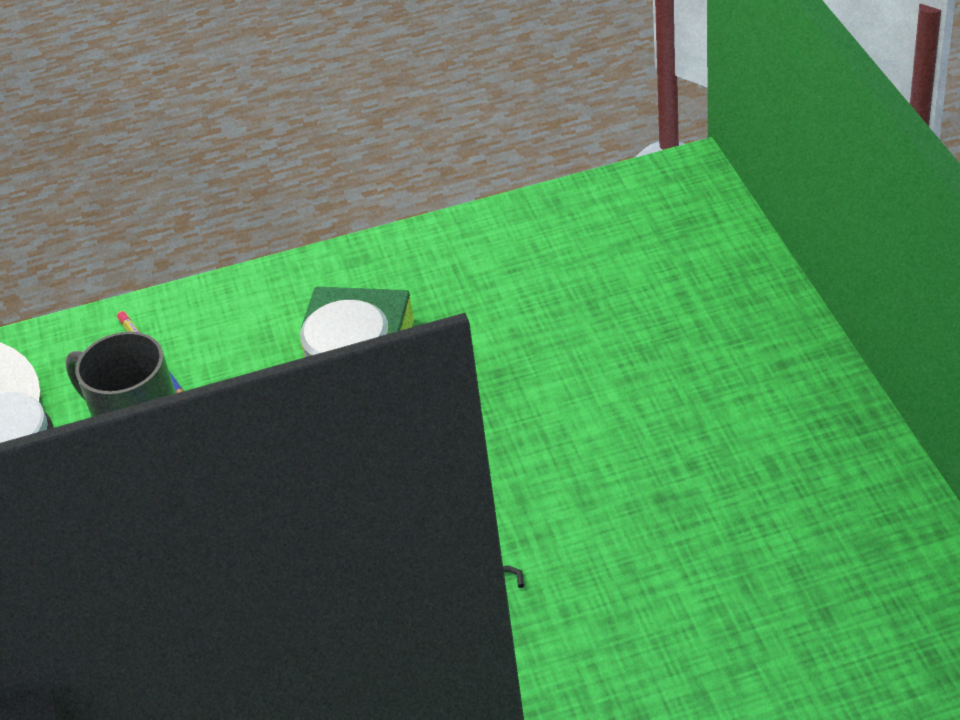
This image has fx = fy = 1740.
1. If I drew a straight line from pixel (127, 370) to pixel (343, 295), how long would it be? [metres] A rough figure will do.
Roughly 0.2 m in a straight line.
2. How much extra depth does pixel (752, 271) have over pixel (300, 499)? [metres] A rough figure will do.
About 0.6 m further away.
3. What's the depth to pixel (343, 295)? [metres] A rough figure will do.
1.6 m, roughly.
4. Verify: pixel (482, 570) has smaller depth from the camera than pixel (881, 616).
Yep.
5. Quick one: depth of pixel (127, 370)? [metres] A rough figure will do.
I'd estimate 1.5 m.
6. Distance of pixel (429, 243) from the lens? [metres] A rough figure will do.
Close to 1.7 m.
